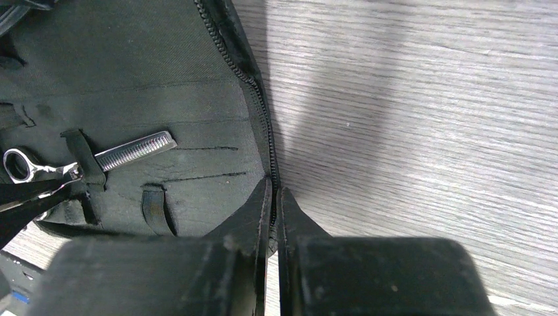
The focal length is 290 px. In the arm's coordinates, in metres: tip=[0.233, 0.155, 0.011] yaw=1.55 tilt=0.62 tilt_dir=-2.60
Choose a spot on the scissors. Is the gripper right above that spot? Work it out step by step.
Scissors: pixel (24, 169)
Spot straight below the gripper: (274, 191)
Error right in the picture ≈ -0.188 m
Error up in the picture ≈ -0.012 m (measured parallel to the ground, though from here the point appears above the landing spot)
Picture right, in the arm's axes = (cos(yaw), sin(yaw)) = (cos(1.55), sin(1.55)) = (0.021, 1.000)
Picture up, in the arm's axes = (-sin(yaw), cos(yaw)) = (-1.000, 0.021)
Move = error right × picture right + error up × picture up = -0.188 × (0.021, 1.000) + (-0.012) × (-1.000, 0.021) = (0.008, -0.188) m
New position = tip + move = (0.233, 0.155) + (0.008, -0.188) = (0.241, -0.033) m
Distance to move = √(0.008² + (-0.188)²) = 0.188 m
Lined up (within 0.02 m)? 0.188 ≥ 0.02, so no
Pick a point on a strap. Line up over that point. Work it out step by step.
Strap: pixel (157, 218)
Spot straight below the gripper: (274, 191)
Error right in the picture ≈ -0.079 m
Error up in the picture ≈ -0.033 m
Picture right, in the arm's axes = (cos(yaw), sin(yaw)) = (cos(1.55), sin(1.55)) = (0.021, 1.000)
Picture up, in the arm's axes = (-sin(yaw), cos(yaw)) = (-1.000, 0.021)
Move = error right × picture right + error up × picture up = -0.079 × (0.021, 1.000) + (-0.033) × (-1.000, 0.021) = (0.031, -0.080) m
New position = tip + move = (0.233, 0.155) + (0.031, -0.080) = (0.264, 0.075) m
Distance to move = √(0.031² + (-0.080)²) = 0.086 m
Lined up to begin with (within 0.02 m)? 0.086 ≥ 0.02, so no
